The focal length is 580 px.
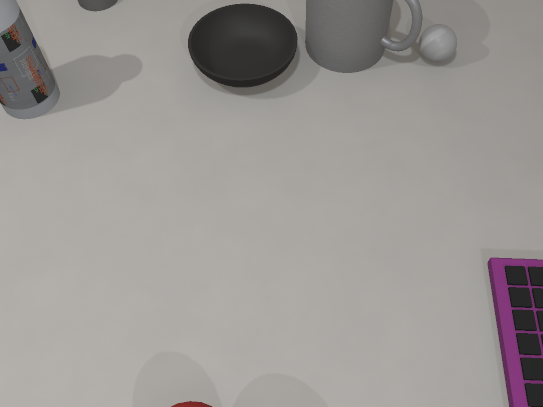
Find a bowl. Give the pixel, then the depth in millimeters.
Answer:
[243, 44], 637 millimeters

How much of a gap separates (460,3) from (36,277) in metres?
0.540

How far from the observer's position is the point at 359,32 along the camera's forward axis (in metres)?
0.569

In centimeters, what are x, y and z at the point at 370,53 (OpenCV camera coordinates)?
(10.3, -15.6, 60.0)

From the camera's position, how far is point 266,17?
0.630 m

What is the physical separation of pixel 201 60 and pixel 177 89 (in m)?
0.040

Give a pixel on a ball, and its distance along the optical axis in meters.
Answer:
[437,43], 0.589 meters

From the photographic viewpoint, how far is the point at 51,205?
0.539 m

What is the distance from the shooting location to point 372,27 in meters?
0.569

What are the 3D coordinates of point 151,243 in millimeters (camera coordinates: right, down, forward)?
(-104, 35, 516)

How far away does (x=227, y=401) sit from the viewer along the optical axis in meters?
0.443

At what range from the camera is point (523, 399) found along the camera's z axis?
0.423 meters

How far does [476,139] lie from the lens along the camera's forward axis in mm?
565

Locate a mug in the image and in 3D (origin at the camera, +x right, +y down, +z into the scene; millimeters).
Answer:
[354,7], at (78, -185, 542)

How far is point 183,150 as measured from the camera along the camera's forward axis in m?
0.568
